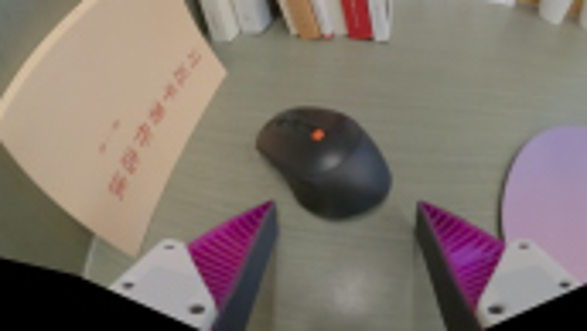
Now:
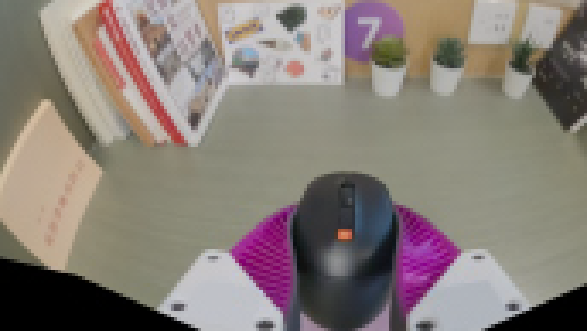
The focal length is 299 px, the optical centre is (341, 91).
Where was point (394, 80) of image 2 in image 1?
[561, 8]
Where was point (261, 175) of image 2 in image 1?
[482, 76]
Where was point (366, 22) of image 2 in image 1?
out of view
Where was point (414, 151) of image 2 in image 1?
out of view
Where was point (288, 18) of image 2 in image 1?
out of view
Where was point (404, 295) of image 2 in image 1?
on the gripper
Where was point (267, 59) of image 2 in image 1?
out of view
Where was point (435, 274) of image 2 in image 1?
on the gripper
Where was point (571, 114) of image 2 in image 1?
out of view
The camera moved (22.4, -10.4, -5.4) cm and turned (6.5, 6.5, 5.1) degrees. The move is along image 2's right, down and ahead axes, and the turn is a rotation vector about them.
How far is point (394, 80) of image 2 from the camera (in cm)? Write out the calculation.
In image 1: (561, 8)
Lens distortion: too large to triangulate
Depth ≈ 48.3 cm
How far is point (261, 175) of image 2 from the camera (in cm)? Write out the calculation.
In image 1: (482, 76)
Lens distortion: too large to triangulate
Depth ≈ 37.3 cm
